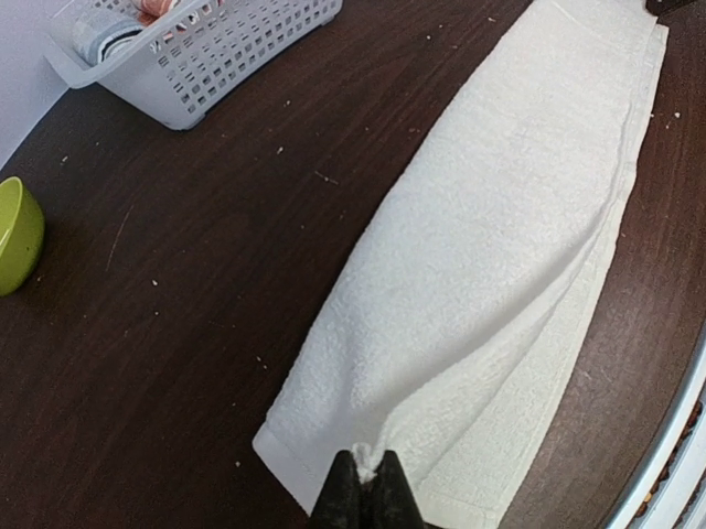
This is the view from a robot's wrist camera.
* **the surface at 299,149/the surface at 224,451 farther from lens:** The surface at 299,149.
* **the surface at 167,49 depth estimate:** 180 millimeters.
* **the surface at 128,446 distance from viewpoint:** 181 millimeters.
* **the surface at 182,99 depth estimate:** 228 millimeters.
